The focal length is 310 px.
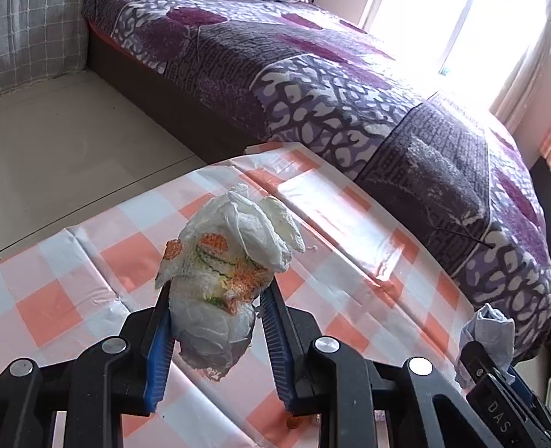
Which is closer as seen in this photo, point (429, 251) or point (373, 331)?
point (373, 331)

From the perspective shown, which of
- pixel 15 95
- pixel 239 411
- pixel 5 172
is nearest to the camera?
pixel 239 411

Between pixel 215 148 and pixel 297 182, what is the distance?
375 millimetres

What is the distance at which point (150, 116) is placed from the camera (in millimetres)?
896

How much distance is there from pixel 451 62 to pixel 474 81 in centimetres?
23.8

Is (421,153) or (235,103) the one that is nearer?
(421,153)

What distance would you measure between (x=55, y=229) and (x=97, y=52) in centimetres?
77.7

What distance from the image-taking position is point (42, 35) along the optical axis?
28.84 inches

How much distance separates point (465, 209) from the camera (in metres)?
0.500

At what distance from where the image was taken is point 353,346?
0.341 meters

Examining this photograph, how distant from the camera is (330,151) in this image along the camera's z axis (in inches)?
22.91

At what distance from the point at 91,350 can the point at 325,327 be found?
0.308 metres

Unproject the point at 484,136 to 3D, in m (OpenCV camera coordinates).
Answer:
(0.766, -0.292, 0.912)

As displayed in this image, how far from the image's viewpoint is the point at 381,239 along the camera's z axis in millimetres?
471

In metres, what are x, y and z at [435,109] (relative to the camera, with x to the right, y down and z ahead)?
(0.482, -0.320, 0.794)

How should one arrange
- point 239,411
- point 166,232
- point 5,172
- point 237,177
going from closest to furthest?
1. point 239,411
2. point 166,232
3. point 237,177
4. point 5,172

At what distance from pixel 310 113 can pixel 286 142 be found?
0.250 feet

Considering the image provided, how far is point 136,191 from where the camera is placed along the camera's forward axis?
71.5 centimetres

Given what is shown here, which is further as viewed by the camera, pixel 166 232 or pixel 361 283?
pixel 361 283

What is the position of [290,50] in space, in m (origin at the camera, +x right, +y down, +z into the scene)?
(0.051, -0.421, 0.686)

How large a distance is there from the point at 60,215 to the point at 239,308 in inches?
26.62

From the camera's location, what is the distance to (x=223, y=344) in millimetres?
95

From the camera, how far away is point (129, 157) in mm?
774
